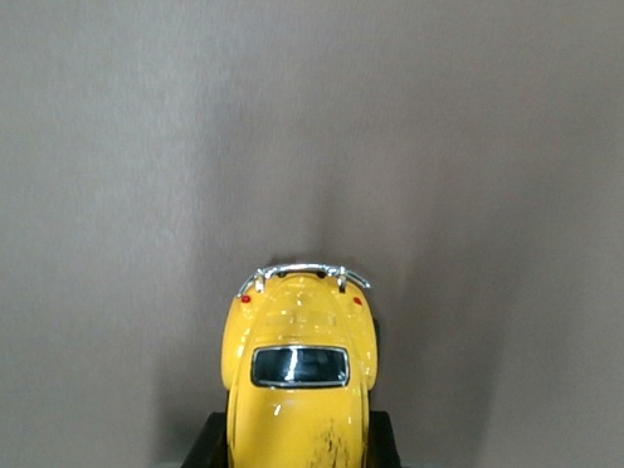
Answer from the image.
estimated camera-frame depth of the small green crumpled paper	No small green crumpled paper in view
